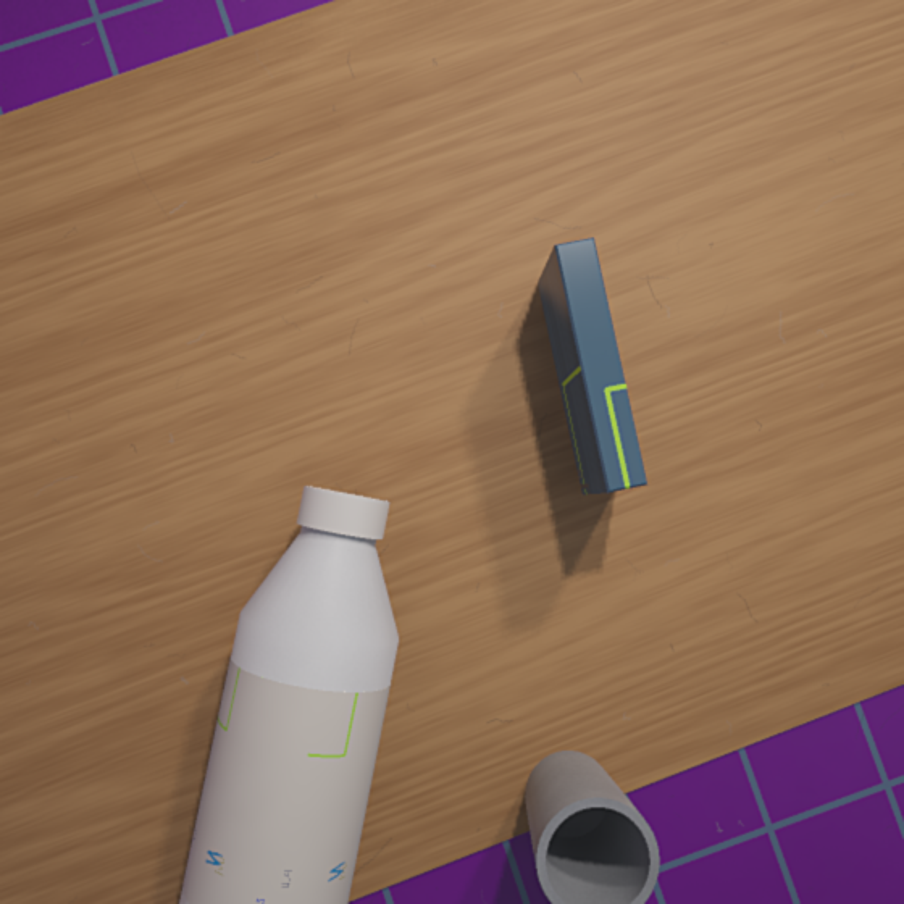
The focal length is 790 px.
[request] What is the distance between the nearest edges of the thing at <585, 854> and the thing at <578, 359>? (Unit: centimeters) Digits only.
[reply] 9.3
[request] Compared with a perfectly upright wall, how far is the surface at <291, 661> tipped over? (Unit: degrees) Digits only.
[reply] 82
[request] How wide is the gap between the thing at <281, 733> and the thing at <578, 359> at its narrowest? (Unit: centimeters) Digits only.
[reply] 7.1
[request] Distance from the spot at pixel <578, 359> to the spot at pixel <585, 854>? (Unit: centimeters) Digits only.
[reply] 17.2
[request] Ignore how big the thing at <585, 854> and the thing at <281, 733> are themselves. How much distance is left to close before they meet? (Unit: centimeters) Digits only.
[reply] 5.5
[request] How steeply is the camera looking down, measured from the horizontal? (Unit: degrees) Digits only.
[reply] 86
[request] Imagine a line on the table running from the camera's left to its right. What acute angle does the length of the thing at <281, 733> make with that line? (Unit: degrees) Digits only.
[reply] 79
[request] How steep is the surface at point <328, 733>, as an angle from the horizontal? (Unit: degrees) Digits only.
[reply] 26
